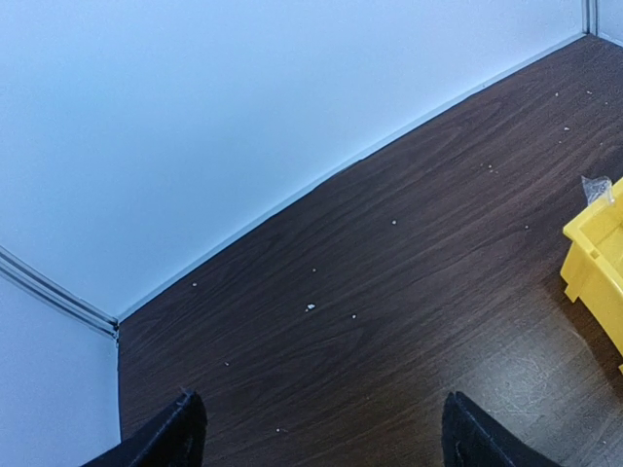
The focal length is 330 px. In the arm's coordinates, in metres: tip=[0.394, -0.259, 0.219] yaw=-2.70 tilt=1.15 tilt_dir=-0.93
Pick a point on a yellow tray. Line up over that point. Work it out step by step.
Yellow tray: at (591, 271)
Where the gripper would land: (421, 443)
Gap right in the picture ~ 0.163 m
Gap up in the picture ~ 0.088 m
Picture right, in the arm's axes = (cos(yaw), sin(yaw)) = (cos(-2.70), sin(-2.70)) = (-0.904, -0.427)
Picture up, in the arm's axes = (-sin(yaw), cos(yaw)) = (0.427, -0.904)
Move = gap right * picture right + gap up * picture up = 0.163 * (-0.904, -0.427) + 0.088 * (0.427, -0.904) = (-0.110, -0.149) m
Target = tip + move = (0.394, -0.259) + (-0.110, -0.149) = (0.284, -0.408) m
Length of the move = sqrt((-0.110)**2 + (-0.149)**2) = 0.185 m
Lined up to begin with (within 0.02 m)? 0.185 >= 0.02, so no
